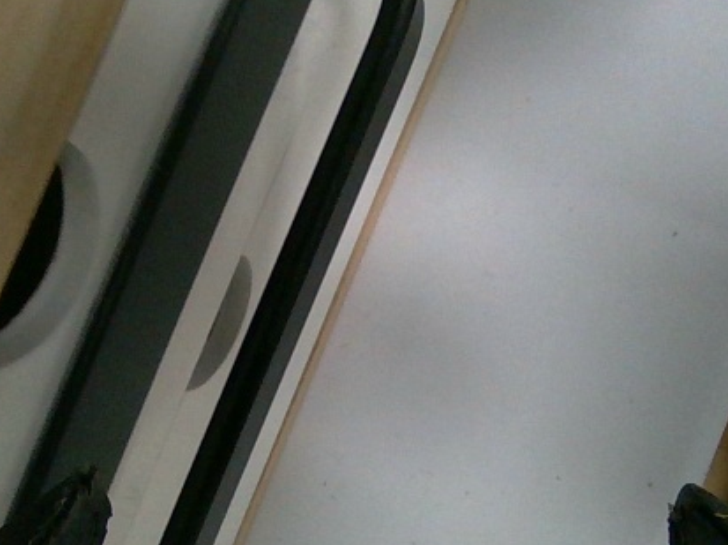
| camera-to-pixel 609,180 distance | 29.9 cm |
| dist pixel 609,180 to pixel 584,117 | 2.9 cm |
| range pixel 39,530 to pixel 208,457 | 6.4 cm |
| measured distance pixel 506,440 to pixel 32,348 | 20.8 cm |
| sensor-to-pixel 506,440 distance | 28.5 cm |
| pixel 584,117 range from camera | 30.6 cm |
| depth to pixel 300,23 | 17.3 cm |
